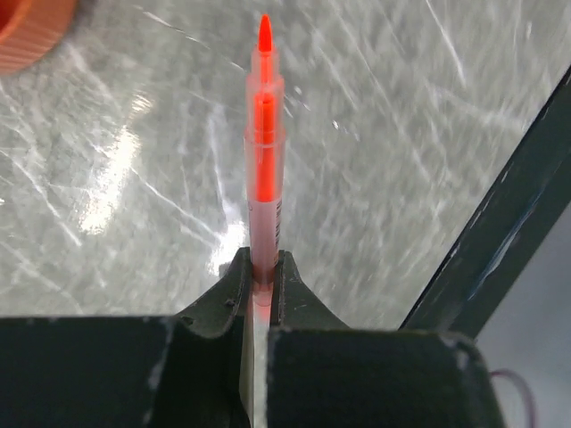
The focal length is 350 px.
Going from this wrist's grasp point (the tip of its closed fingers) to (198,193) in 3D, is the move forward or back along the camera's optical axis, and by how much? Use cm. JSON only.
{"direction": "forward", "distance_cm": 16.0}

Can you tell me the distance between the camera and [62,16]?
0.210 m

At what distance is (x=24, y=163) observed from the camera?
265mm

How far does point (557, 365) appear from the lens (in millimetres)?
556

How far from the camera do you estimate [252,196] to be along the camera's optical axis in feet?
0.309

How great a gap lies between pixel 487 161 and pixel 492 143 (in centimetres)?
2.1

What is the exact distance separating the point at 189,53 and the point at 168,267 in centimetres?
18.6

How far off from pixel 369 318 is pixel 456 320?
0.128 meters

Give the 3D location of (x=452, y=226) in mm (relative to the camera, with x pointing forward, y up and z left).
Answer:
(402, -11, -195)

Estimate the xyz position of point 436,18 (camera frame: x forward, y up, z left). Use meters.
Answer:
(0.313, 0.179, -0.138)

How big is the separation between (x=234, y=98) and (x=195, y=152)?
0.055 metres

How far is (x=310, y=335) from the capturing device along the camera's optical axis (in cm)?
3.2

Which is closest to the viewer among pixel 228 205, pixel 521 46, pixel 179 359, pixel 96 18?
pixel 179 359

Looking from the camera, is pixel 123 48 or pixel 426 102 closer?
pixel 123 48

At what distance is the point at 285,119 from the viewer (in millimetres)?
308

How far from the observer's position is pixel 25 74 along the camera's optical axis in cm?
24.7

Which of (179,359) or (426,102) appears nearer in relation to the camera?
(179,359)

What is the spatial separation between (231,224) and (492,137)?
294mm

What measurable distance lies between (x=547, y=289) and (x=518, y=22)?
354mm

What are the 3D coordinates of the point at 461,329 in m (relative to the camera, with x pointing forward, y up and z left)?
(0.459, -0.150, -0.235)

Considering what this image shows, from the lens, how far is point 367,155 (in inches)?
13.43

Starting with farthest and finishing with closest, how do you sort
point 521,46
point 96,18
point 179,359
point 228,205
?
point 521,46
point 228,205
point 96,18
point 179,359

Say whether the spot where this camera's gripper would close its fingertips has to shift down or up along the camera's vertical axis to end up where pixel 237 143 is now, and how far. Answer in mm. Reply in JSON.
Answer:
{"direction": "up", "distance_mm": 81}

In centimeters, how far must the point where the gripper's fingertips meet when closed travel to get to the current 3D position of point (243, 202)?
18.0

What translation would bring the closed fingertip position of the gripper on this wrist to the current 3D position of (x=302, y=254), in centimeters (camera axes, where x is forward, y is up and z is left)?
(21.0, -2.2, -2.4)

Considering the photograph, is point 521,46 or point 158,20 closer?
point 158,20

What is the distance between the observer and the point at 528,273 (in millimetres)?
460
